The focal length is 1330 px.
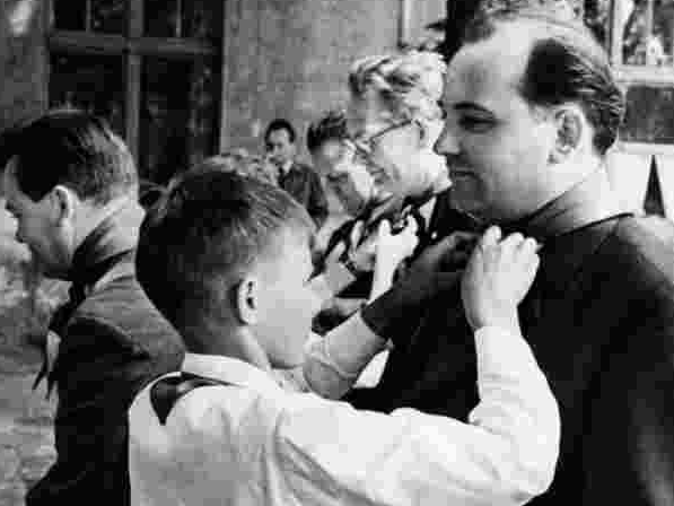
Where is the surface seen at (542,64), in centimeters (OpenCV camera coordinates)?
(29, -26, 187)

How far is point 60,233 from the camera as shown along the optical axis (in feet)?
9.32

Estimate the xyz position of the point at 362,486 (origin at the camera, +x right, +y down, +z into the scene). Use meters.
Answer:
(0.03, 0.28, 1.61)

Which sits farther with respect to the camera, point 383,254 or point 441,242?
point 383,254

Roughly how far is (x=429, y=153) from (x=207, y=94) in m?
6.60

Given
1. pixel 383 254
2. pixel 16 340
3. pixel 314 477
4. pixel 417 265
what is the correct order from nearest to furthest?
1. pixel 314 477
2. pixel 417 265
3. pixel 383 254
4. pixel 16 340

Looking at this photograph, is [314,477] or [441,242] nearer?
[314,477]

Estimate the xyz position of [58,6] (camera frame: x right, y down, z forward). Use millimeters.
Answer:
(-2031, -1796, 9721)

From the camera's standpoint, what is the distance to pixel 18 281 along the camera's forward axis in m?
9.59

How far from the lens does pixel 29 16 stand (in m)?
9.44

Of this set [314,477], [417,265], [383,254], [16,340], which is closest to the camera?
[314,477]

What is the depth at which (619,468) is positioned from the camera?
1.69 meters

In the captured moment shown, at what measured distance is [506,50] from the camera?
1.89 metres

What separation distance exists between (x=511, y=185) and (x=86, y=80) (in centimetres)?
820

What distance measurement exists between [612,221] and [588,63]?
8.9 inches

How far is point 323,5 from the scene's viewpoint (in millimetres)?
9862

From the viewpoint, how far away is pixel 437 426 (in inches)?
64.4

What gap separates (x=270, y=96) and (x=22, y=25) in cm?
184

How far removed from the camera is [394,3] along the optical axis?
32.6ft

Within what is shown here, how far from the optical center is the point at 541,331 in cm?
182

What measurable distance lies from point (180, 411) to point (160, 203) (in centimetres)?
40

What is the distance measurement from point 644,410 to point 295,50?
838 centimetres

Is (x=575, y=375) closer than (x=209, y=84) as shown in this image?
Yes
